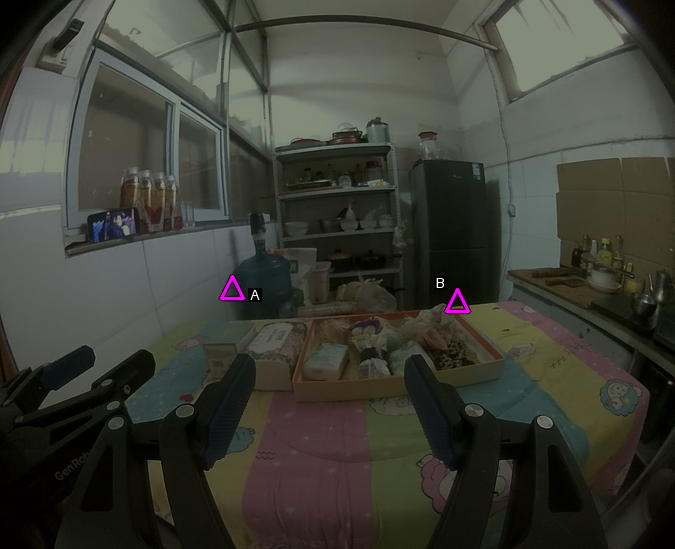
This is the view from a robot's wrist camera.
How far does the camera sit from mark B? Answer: Relative to the camera, mark B sits at a depth of 6.7 feet.
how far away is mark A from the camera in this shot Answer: Mark A sits 3.8 feet from the camera.
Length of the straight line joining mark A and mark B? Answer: A string stretched from mark A to mark B would measure 5.9 feet.
